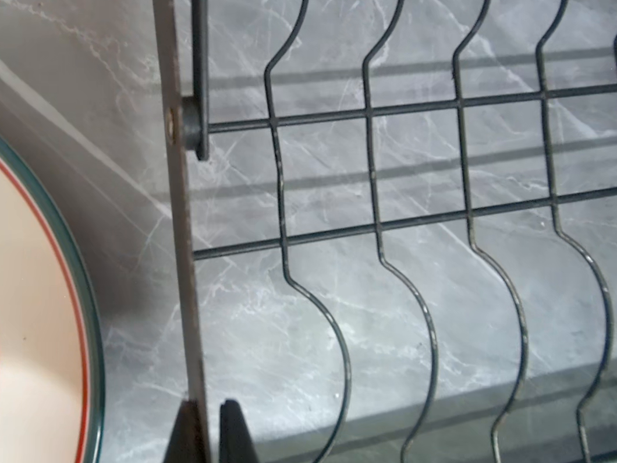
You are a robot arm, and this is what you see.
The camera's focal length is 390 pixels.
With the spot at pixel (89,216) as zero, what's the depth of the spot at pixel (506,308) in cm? 6.6cm
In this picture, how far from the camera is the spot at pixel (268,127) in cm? 15.1cm
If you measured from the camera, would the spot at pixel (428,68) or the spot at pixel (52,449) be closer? the spot at pixel (52,449)
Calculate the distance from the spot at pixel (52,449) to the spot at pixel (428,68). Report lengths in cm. 19.2cm
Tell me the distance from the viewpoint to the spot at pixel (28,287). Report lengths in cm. 11.1cm
